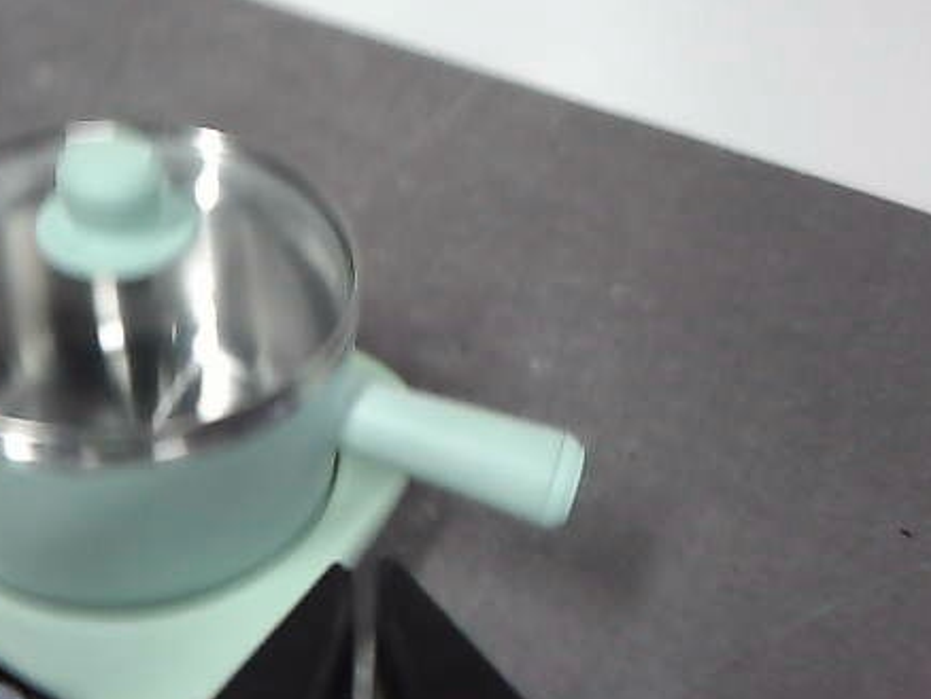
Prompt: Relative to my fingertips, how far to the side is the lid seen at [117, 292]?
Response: In the left-right direction, the lid seen at [117, 292] is displaced from the claw by 79 mm left.

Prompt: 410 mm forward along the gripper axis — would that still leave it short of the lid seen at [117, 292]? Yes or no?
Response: no

